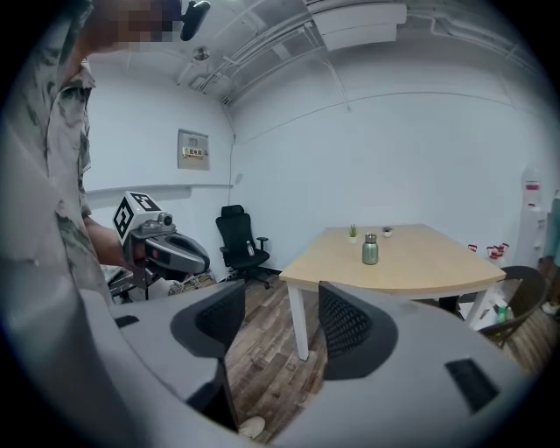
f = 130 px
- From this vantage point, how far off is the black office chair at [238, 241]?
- roughly 1.91 m
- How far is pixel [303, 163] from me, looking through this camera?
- roughly 1.50 m
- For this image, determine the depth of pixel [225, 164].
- roughly 1.92 m
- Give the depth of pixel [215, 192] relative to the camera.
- roughly 1.85 m
